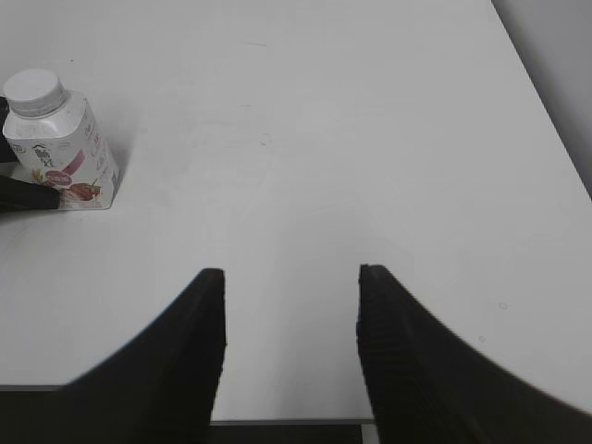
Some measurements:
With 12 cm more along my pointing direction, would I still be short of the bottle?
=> yes
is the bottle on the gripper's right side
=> no
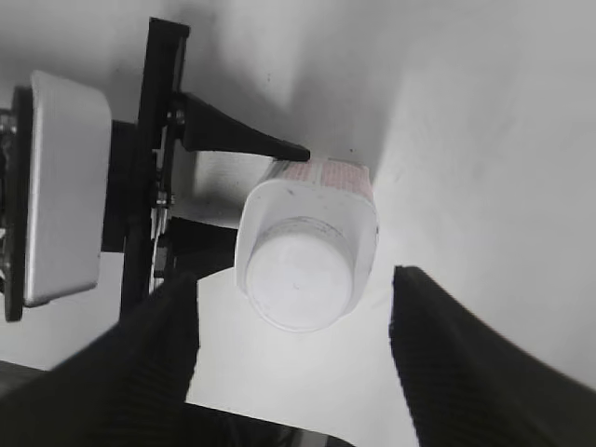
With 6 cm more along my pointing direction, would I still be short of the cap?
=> no
